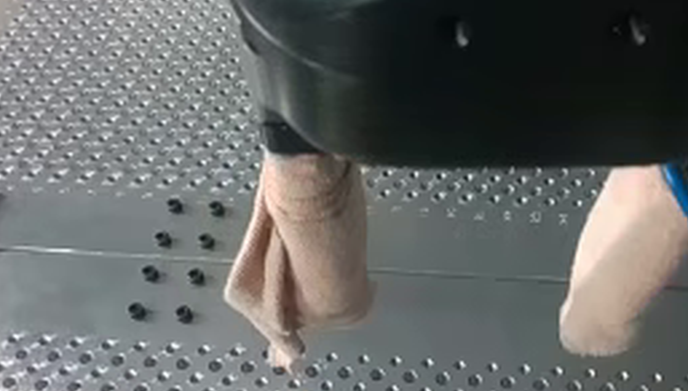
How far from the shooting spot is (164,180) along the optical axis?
617 mm

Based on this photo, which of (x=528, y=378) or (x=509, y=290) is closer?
(x=528, y=378)

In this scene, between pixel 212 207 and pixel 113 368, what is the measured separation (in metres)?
0.136

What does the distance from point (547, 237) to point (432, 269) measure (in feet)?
0.280

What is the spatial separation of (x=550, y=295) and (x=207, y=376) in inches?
8.78

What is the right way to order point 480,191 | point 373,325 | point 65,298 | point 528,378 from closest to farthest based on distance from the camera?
point 528,378 → point 373,325 → point 65,298 → point 480,191

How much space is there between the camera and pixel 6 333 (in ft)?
1.756

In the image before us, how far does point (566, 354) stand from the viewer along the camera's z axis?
0.490m

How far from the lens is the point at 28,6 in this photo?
2.538 ft

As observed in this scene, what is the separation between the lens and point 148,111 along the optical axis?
66.9 cm

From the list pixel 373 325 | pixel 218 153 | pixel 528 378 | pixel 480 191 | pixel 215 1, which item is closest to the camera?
pixel 528 378

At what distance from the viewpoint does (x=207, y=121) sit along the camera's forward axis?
657 millimetres

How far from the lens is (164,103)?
0.675 meters

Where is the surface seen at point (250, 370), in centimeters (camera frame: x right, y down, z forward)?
(-5.7, 10.8, 50.2)

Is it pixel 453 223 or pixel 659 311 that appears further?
pixel 453 223

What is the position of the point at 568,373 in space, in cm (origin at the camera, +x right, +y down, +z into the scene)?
(13.7, 10.9, 48.2)

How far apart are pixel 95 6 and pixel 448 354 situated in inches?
18.68

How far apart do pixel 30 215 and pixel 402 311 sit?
276 mm

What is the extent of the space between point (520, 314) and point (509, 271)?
1.38 inches

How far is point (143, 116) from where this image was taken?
0.666 meters

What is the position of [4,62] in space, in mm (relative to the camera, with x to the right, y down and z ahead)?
(-280, -109, 720)

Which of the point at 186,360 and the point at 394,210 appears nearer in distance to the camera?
the point at 186,360

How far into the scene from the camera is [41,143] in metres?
0.653
